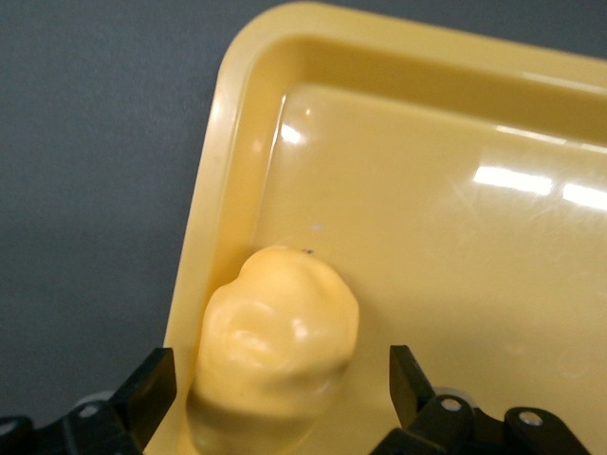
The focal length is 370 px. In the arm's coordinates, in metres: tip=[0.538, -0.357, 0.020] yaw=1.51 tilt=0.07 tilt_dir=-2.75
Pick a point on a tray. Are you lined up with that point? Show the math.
Tray: pixel (431, 156)
Spot straight below the gripper: (283, 370)
Offset right in the image ≈ 0.074 m
Offset up in the image ≈ 0.098 m
Image right, in the arm's axes = (cos(yaw), sin(yaw)) = (cos(1.51), sin(1.51)) = (0.061, 0.998)
Image up, in the arm's axes = (-sin(yaw), cos(yaw)) = (-0.998, 0.061)
Move = offset right × image right + offset up × image up = 0.074 × (0.061, 0.998) + 0.098 × (-0.998, 0.061) = (-0.093, 0.080) m
Goal = tip + move = (0.538, -0.357) + (-0.093, 0.080) = (0.445, -0.277) m
Distance to move = √((-0.093)² + 0.080²) = 0.123 m
Lined up (within 0.02 m)? 0.123 ≥ 0.02, so no
